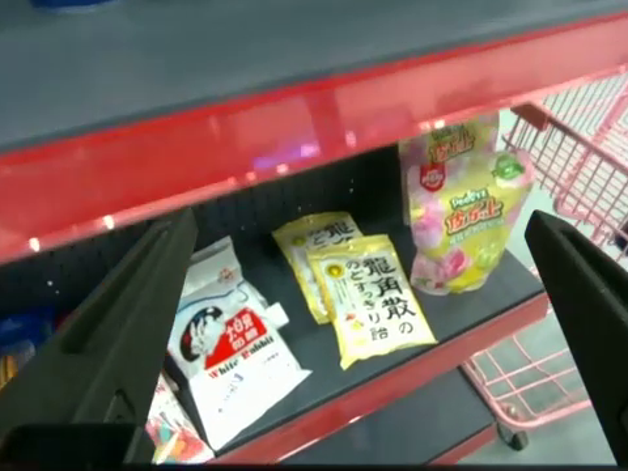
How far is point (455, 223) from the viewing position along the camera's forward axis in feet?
1.820

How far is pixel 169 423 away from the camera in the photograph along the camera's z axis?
0.489 metres

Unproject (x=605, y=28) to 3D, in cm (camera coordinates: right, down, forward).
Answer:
(19.3, -13.8, 28.1)

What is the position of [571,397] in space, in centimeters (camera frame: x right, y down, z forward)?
(63.7, 40.1, 103.5)

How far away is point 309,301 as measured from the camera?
613 mm

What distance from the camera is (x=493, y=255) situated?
0.606m

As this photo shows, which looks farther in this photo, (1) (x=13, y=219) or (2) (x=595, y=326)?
(1) (x=13, y=219)

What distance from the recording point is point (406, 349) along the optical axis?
0.565 metres

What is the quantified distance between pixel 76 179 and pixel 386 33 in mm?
180

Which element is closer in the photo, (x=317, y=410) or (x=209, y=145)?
(x=209, y=145)

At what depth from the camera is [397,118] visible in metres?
0.238

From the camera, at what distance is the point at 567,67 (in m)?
0.276

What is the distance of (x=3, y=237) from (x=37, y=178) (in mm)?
29

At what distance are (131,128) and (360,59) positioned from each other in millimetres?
117

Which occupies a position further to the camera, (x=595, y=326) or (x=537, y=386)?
(x=537, y=386)

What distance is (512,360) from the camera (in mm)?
1120

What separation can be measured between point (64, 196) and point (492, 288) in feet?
1.928

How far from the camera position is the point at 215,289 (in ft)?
1.900

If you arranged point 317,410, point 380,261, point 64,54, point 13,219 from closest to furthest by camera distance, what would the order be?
point 13,219 → point 64,54 → point 317,410 → point 380,261

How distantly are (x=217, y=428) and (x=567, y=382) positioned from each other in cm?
96.5

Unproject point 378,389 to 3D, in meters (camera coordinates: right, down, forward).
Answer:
(0.083, 0.200, 0.552)

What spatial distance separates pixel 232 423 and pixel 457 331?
12.46 inches

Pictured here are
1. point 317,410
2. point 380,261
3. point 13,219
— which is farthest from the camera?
point 380,261
